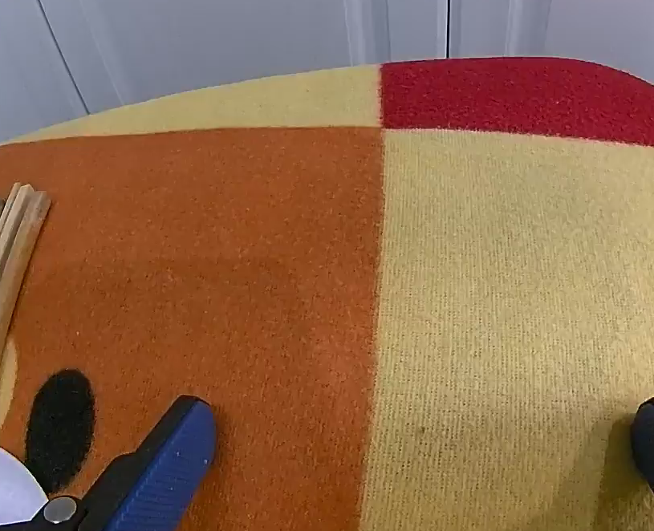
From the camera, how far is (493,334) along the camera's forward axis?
0.383 ft

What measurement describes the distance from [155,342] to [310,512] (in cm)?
6.4

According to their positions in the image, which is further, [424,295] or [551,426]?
[424,295]

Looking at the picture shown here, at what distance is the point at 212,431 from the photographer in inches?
4.42

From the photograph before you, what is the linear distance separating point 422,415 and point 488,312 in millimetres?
32

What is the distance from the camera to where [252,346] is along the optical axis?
0.418 ft

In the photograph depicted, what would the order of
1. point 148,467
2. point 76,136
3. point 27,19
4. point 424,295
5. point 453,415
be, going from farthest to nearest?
point 27,19 → point 76,136 → point 424,295 → point 453,415 → point 148,467

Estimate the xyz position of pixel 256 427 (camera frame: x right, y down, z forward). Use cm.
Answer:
(-1.8, 3.9, 11.4)

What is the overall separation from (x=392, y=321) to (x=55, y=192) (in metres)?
0.151

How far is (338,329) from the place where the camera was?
12.6cm

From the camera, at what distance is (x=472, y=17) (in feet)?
1.416

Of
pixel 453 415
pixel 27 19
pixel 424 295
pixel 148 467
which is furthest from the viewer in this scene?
pixel 27 19

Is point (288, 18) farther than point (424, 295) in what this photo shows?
Yes

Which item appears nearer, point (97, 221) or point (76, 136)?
point (97, 221)

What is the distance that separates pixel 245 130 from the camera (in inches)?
7.14

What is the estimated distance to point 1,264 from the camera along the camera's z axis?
0.158 metres

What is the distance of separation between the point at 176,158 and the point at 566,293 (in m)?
0.143

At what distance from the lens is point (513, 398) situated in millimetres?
106

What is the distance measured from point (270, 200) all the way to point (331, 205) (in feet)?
0.067

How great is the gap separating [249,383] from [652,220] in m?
0.126

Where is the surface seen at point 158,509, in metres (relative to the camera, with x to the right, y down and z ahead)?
(-0.035, 0.047, 0.085)

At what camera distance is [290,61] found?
1.625 feet

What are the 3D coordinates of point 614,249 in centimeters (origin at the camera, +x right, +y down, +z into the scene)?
(8.1, -0.4, 12.3)
